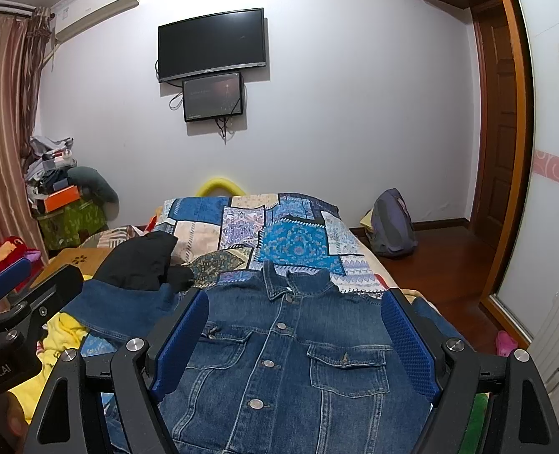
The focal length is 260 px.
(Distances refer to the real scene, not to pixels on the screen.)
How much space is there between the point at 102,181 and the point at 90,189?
11.5 cm

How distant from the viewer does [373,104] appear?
5.103 feet

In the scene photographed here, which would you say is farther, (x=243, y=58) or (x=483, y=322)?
(x=243, y=58)

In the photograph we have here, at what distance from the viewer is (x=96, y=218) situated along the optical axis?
159.5 cm

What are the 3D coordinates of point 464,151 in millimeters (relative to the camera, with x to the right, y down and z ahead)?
(1556, -646, 1698)

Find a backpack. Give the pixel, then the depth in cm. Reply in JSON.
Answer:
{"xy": [391, 220], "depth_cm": 163.3}

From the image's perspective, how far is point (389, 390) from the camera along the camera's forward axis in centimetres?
27.2

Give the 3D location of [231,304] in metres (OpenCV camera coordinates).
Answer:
(-0.103, 0.165, 0.525)

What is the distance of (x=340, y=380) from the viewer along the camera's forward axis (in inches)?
12.79

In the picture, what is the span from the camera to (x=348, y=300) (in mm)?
544

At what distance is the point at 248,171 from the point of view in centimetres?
172.0

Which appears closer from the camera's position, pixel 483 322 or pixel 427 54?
pixel 483 322

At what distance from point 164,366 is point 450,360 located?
94mm

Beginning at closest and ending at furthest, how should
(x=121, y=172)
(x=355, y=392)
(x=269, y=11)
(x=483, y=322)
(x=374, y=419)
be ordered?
(x=374, y=419), (x=355, y=392), (x=483, y=322), (x=269, y=11), (x=121, y=172)

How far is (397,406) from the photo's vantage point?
0.24 m

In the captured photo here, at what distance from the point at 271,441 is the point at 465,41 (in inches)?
102.64

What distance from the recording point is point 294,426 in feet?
0.73

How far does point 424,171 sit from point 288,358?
6.246 ft
